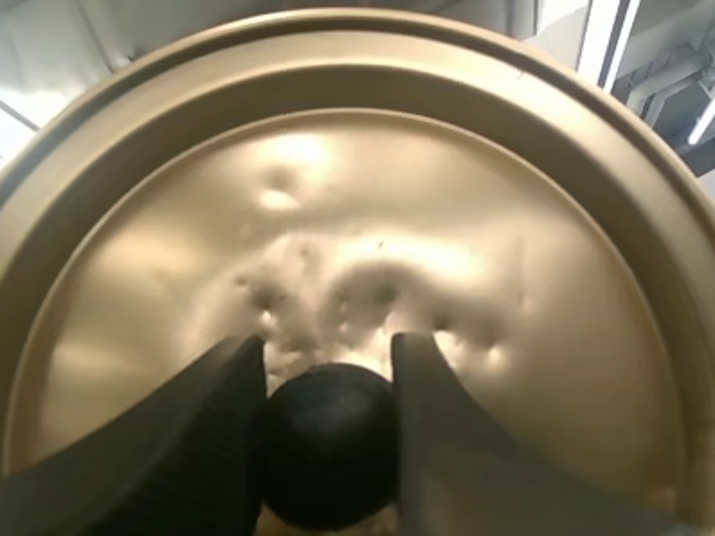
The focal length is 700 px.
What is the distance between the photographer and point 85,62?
2.069m

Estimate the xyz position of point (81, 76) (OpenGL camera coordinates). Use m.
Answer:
(-0.802, 0.564, -2.069)

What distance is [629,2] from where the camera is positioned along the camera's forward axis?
2.522m

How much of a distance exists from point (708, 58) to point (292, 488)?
517.5 cm

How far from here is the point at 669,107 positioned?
4889 mm

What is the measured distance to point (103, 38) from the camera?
2.058 meters

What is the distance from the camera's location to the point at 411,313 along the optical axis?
0.149m

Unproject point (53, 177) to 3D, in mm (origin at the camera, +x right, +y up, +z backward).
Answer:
(-64, 20, -153)

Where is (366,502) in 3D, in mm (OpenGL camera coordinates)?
(2, -39, -120)

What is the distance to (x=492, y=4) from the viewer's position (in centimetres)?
244.3

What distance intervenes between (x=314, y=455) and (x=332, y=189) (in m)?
0.060

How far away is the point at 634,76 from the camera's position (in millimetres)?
4446

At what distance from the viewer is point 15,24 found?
211.2cm

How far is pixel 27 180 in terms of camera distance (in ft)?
0.501
